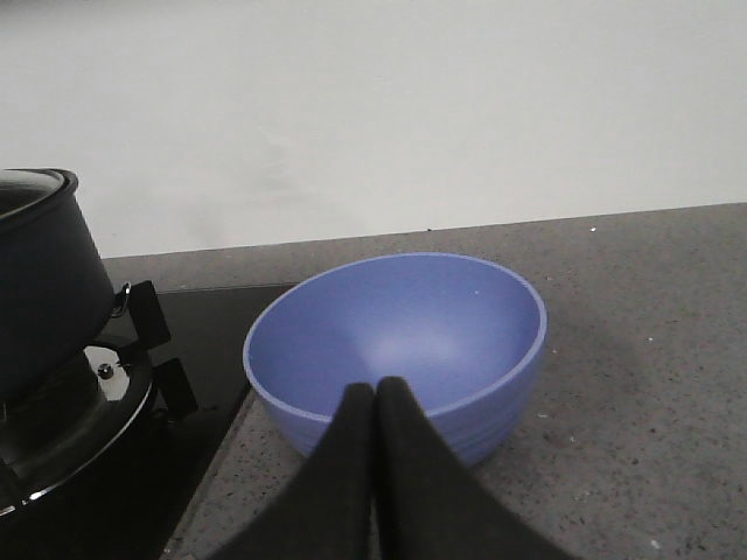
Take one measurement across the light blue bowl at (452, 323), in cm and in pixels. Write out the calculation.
Physical size ≈ 13.9 cm
Edge pixels: (244, 346), (538, 363)
Apparent size = sqrt((538 - 244)^2 + (363 - 346)^2) = 294 px
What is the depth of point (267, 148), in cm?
56.0
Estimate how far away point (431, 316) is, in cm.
34.3
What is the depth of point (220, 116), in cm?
55.2
